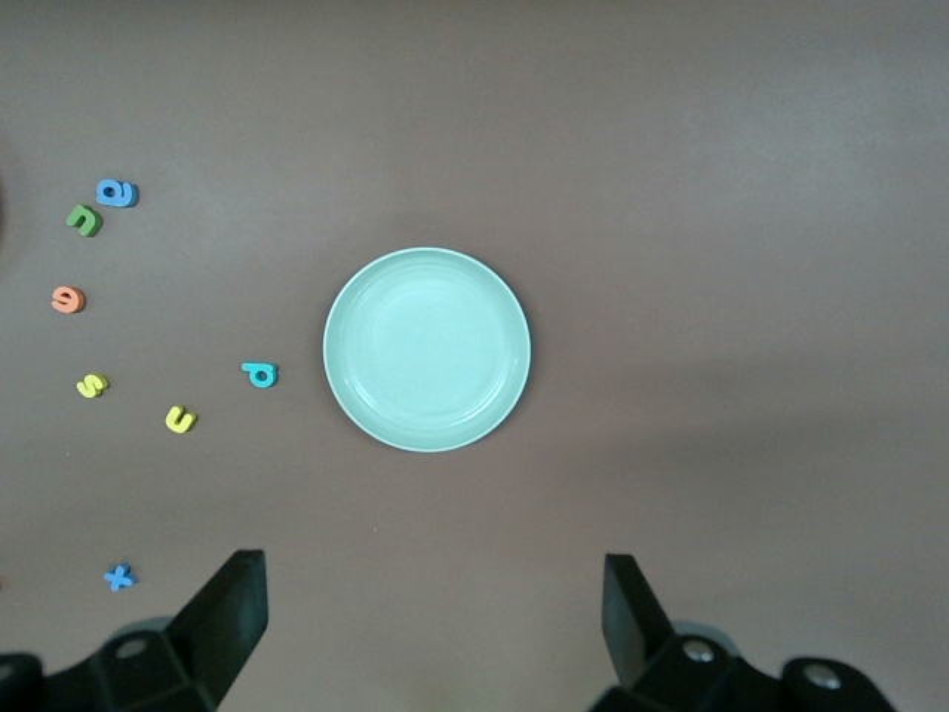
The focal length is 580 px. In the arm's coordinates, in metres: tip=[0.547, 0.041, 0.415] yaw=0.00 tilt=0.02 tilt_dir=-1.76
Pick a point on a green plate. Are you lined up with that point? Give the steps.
Green plate: at (426, 337)
Going straight down, the gripper lands at: (464, 362)
Gap right in the image ≈ -0.038 m
Gap up in the image ≈ 0.026 m
Image right, in the arm's axes = (cos(yaw), sin(yaw)) = (cos(0.00), sin(0.00)) = (1.000, 0.000)
Image up, in the arm's axes = (-sin(yaw), cos(yaw)) = (0.000, 1.000)
Move = gap right · image right + gap up · image up = -0.038 · (1.000, 0.000) + 0.026 · (0.000, 1.000) = (-0.038, 0.026) m
New position = tip + move = (0.547, 0.041) + (-0.038, 0.026) = (0.509, 0.067) m
Length of the move = √((-0.038)² + 0.026²) = 0.046 m
Lined up (within 0.02 m)? 0.046 ≥ 0.02, so no
